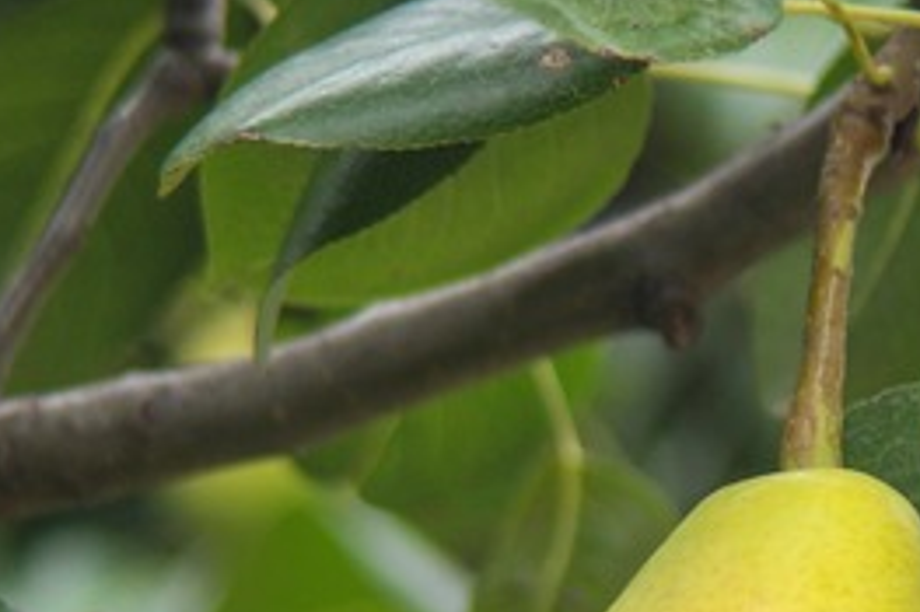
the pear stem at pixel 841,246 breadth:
0.2 in
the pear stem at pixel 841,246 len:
2.2 in
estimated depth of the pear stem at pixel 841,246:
25.3 in
